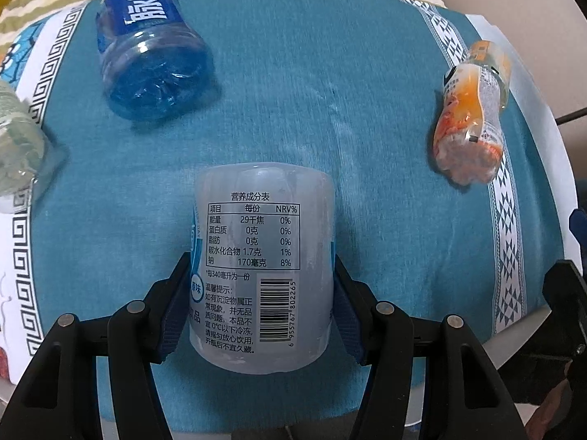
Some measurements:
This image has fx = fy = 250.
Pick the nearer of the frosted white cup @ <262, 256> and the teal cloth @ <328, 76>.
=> The frosted white cup
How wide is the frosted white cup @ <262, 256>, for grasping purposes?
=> Around 5.1 cm
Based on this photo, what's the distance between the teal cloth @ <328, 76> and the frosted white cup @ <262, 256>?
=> Around 15.1 cm
